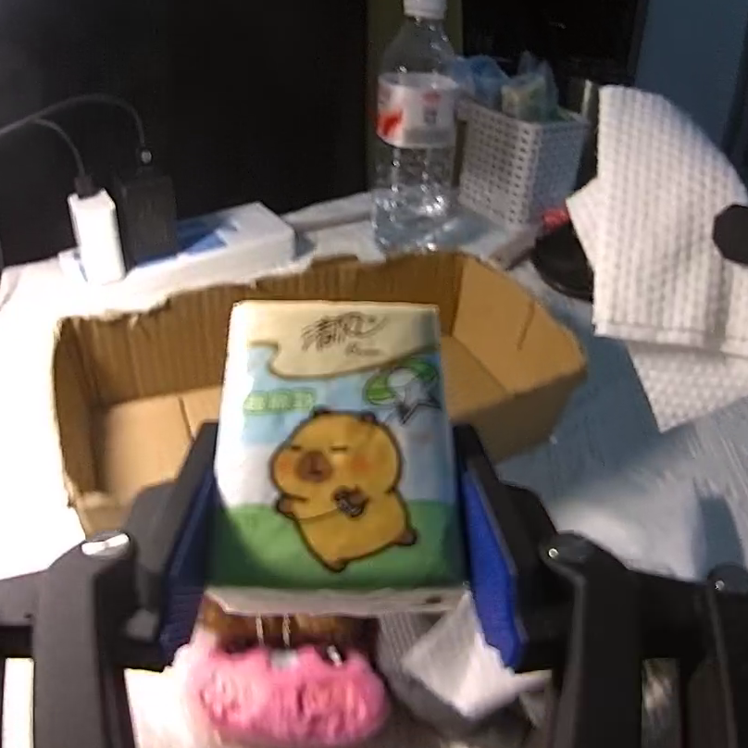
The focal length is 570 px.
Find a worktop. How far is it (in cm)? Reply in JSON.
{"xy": [662, 506], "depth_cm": 26.9}
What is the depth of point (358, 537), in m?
0.09
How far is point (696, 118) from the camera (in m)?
1.73
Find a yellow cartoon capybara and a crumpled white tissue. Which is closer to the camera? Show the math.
Yellow cartoon capybara: at (333, 442), depth: about 10.2 cm
Crumpled white tissue: at (458, 664), depth: about 17.5 cm
Compare the depths: 10.2 < 17.5
Closer: yellow cartoon capybara
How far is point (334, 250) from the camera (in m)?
0.50
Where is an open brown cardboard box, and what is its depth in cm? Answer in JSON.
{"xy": [154, 367], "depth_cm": 31.4}
